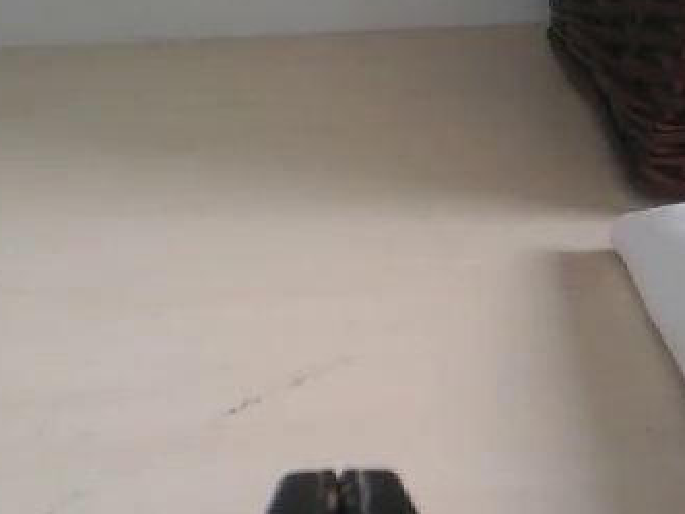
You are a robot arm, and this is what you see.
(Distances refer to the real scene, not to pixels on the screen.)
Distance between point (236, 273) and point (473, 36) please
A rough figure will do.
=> 30 cm
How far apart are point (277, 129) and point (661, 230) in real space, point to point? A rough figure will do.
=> 23 cm
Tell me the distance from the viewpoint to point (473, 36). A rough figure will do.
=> 68 cm
